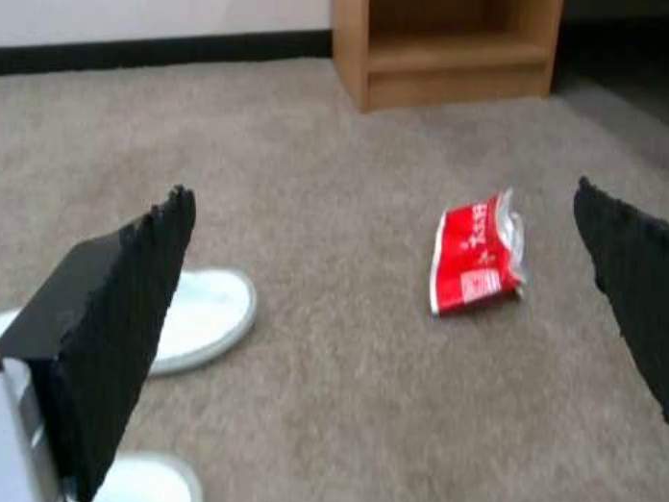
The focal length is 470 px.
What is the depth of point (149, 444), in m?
0.365
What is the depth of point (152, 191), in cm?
65.4
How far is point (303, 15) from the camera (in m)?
1.097
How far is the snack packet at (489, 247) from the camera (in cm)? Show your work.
True size ≈ 10.9 cm
Edge pixels: (432, 262), (523, 239)
Apparent size = √((523 - 432)² + (262 - 239)²) = 94 px
Depth = focal length × true size / apparent size = 470 × 10.9 / 94 = 54.5 cm
